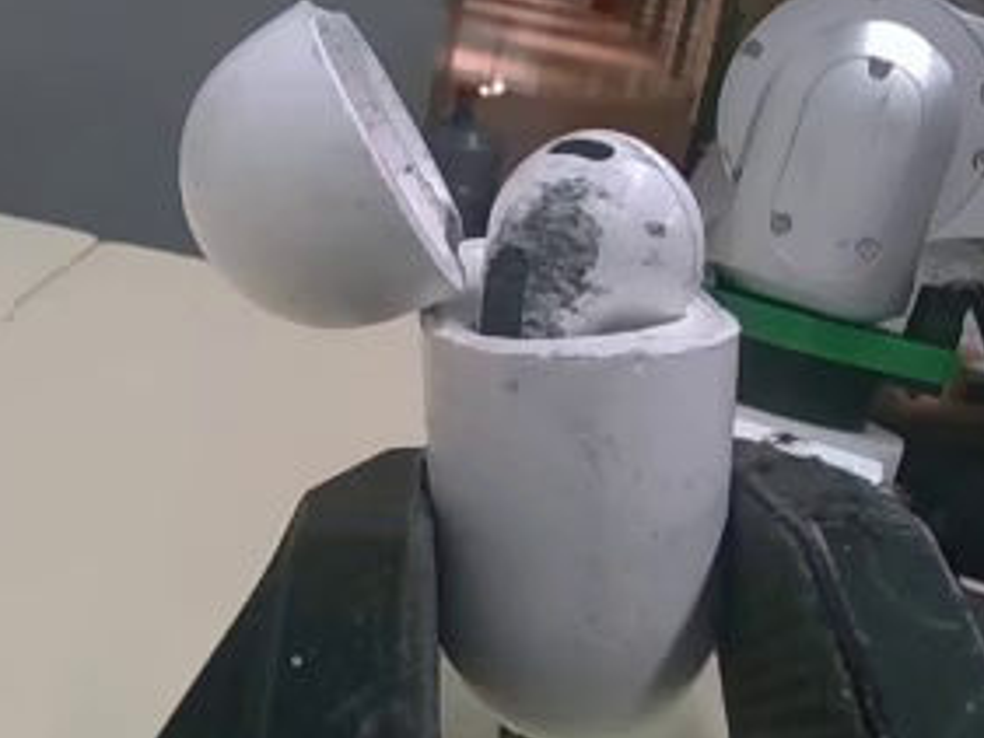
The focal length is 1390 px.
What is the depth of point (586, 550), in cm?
8.4
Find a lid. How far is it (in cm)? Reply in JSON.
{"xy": [316, 204], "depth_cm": 8.5}
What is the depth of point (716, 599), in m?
0.090
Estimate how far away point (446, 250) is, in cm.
8.9
